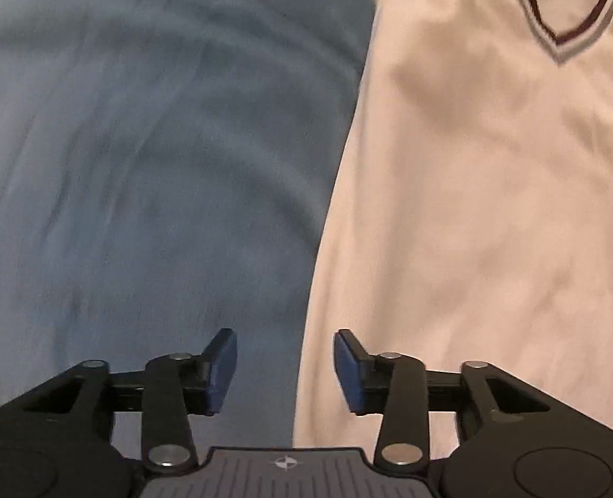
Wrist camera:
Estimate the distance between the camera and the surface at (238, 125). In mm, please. approximately 233 mm
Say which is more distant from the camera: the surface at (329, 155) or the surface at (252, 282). the surface at (329, 155)
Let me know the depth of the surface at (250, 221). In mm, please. approximately 222 mm
